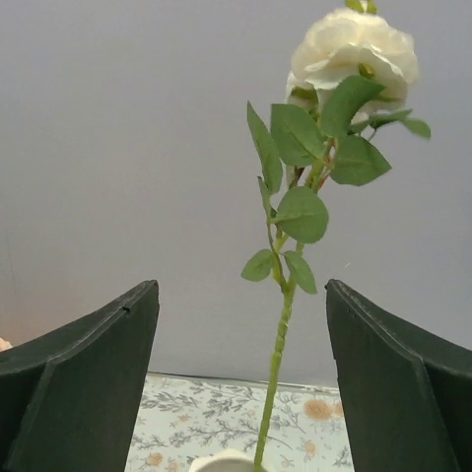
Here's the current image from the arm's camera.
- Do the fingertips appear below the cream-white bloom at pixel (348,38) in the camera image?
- Yes.
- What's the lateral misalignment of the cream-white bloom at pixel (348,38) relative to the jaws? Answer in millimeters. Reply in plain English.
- The side-to-side move that centers the gripper on the cream-white bloom at pixel (348,38) is 59 millimeters to the right.
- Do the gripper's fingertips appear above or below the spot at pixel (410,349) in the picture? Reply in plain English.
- In the picture, the gripper's fingertips are above the spot at pixel (410,349).
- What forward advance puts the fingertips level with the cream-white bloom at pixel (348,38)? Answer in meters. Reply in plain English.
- The axial distance from the jaws to the cream-white bloom at pixel (348,38) is 0.144 meters.
